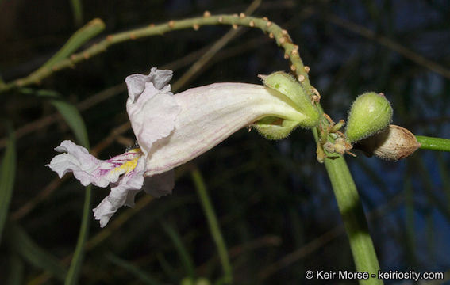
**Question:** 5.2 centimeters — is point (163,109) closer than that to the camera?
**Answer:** no

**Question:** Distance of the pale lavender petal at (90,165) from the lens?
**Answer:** approximately 9.8 centimeters

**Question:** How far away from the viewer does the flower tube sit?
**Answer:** approximately 9.6 centimeters

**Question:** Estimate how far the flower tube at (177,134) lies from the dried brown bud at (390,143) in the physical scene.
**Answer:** approximately 3.0 centimeters

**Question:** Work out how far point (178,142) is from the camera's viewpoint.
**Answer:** approximately 9.7 centimeters

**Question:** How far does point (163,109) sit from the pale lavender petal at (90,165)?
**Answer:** approximately 1.4 centimeters

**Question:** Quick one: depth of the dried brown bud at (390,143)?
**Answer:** approximately 9.3 centimeters

